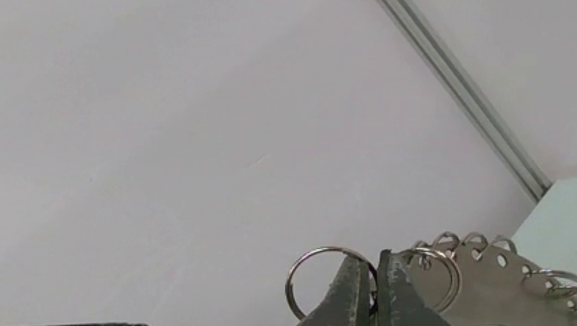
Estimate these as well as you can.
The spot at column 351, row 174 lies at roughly 85.5 centimeters from the camera.
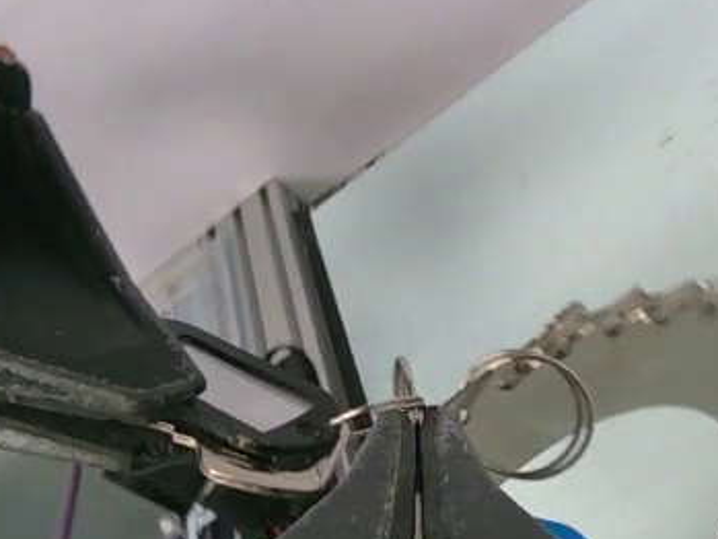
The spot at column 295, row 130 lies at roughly 74.7 centimeters from the camera.
